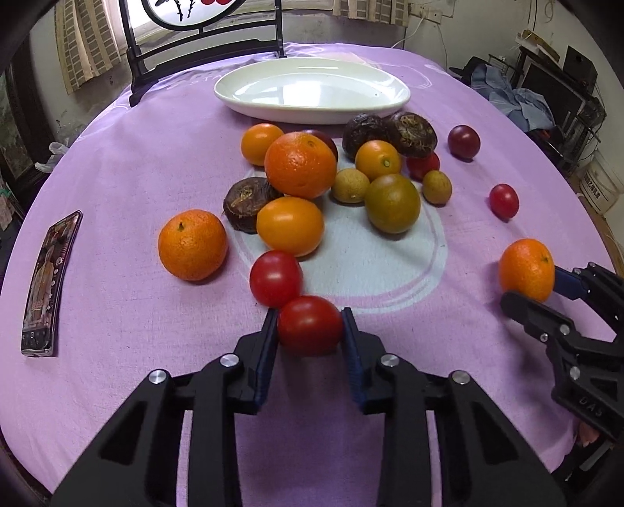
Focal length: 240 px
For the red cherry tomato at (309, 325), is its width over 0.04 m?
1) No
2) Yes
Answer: 1)
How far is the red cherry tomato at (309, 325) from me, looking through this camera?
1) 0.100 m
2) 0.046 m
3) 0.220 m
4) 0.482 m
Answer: 1)
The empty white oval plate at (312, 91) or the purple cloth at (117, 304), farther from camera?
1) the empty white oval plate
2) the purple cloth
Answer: 1)
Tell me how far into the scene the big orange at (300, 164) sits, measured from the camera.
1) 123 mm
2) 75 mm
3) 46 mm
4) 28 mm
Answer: 1)
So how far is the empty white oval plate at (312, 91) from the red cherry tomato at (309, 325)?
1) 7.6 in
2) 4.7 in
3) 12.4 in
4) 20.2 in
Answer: 3)
